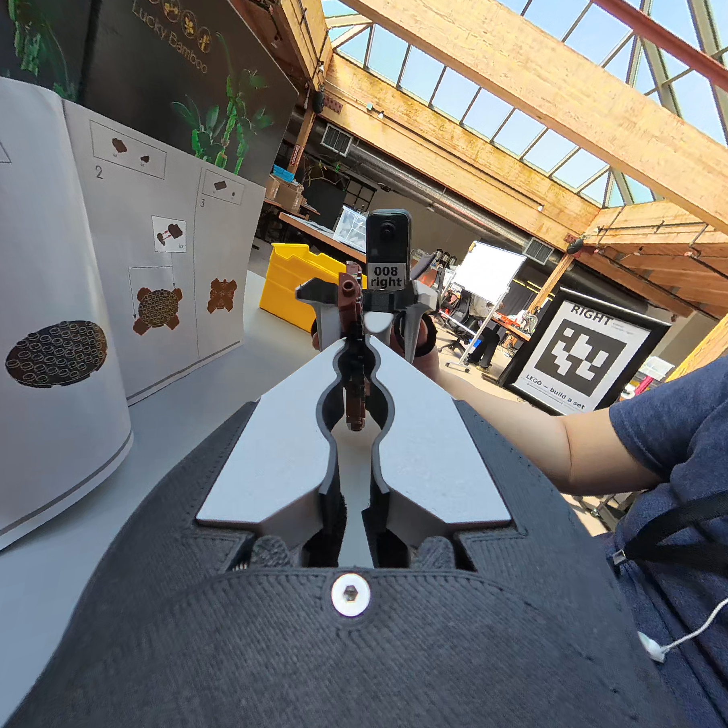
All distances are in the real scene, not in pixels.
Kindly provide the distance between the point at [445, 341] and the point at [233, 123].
Approximately 4.92 m.
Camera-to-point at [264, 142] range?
Depth: 0.31 m.
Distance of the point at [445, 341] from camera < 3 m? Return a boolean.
false
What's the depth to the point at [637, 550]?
Roughly 0.29 m from the viewpoint.
